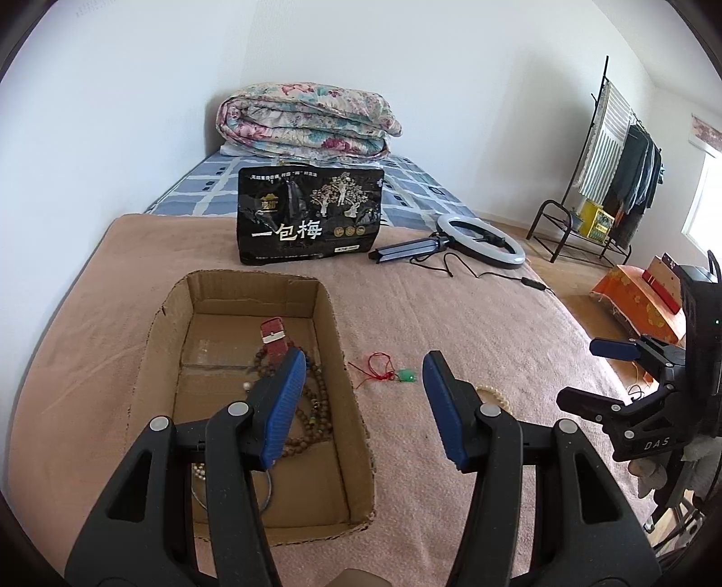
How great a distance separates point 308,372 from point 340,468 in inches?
4.25

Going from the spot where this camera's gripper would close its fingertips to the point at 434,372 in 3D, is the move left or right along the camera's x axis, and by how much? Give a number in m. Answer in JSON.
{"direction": "right", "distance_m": 0.028}

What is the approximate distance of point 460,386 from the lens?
0.089 metres

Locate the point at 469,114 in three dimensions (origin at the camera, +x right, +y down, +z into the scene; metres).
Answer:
(0.687, -1.076, 1.431)

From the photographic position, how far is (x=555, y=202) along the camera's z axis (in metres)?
1.579

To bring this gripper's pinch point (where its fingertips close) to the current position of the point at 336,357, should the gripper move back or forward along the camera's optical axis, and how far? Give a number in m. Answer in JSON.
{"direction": "forward", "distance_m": 0.116}

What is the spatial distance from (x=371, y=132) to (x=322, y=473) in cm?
112.7

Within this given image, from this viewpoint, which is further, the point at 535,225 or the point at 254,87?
the point at 535,225

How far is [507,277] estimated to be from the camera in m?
0.563

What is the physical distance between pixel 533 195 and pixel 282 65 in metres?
2.010

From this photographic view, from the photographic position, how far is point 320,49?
1064 millimetres

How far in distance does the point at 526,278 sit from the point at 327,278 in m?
0.452

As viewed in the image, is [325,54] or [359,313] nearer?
[359,313]

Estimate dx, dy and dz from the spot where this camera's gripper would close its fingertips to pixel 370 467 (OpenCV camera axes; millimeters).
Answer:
(6, 89, 29)

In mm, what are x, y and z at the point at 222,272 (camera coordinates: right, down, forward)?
(-156, -13, 284)

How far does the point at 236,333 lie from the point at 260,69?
1468 mm

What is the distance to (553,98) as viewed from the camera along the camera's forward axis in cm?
133.7

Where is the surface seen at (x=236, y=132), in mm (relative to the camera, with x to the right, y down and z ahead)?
(-473, -574, 861)

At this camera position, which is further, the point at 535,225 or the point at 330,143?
the point at 535,225

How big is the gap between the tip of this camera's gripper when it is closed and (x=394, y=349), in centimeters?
21.3

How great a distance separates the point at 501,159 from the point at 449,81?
2.248ft

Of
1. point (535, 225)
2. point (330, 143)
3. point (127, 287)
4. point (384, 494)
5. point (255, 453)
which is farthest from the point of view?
point (535, 225)

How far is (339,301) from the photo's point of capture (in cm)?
38.6

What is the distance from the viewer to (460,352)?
1.152 feet

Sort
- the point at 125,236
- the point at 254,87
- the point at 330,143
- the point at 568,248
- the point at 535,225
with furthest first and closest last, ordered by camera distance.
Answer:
the point at 568,248 → the point at 535,225 → the point at 330,143 → the point at 254,87 → the point at 125,236

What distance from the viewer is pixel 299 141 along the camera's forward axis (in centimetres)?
96.8

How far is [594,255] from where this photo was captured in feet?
7.129
